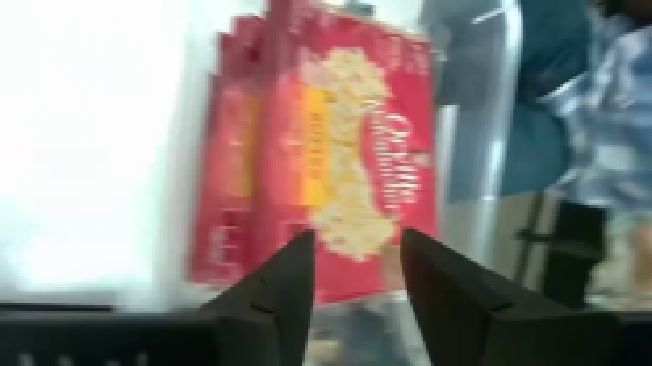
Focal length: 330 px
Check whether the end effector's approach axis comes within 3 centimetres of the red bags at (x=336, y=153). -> yes
